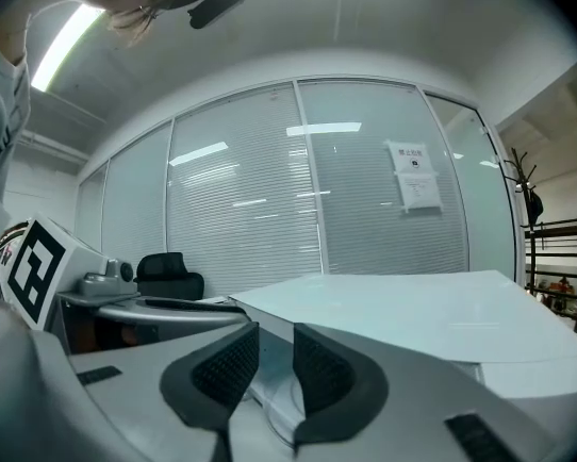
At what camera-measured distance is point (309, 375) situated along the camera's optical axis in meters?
0.08

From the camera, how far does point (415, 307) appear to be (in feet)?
0.47

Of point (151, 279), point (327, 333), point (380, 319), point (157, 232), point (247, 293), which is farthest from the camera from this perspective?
point (157, 232)

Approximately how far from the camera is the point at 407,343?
0.10 meters

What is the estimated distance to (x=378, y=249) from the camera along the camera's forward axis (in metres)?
0.84

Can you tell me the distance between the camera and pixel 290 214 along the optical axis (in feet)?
3.00

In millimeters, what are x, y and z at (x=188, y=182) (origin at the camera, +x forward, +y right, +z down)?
(1006, -702, -356)

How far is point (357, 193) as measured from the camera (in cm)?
89.0

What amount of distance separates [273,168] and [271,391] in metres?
1.01

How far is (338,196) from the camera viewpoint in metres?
0.90

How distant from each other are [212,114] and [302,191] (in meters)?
0.99

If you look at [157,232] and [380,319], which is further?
[157,232]

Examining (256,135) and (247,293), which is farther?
(256,135)

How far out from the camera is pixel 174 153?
1.05m

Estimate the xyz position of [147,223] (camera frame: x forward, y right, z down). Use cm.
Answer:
(99.8, -109.9, -8.0)

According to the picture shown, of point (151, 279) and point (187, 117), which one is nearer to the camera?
point (151, 279)

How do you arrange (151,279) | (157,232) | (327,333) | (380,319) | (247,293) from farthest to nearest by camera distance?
1. (157,232)
2. (151,279)
3. (247,293)
4. (380,319)
5. (327,333)

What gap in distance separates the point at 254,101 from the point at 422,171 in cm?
126.4

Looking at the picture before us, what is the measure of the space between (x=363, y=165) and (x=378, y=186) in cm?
15.6

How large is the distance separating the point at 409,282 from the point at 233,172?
1038mm

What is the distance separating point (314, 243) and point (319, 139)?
650 millimetres

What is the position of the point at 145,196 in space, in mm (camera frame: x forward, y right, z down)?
(1029, -1166, -306)

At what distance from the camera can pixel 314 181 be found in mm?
918
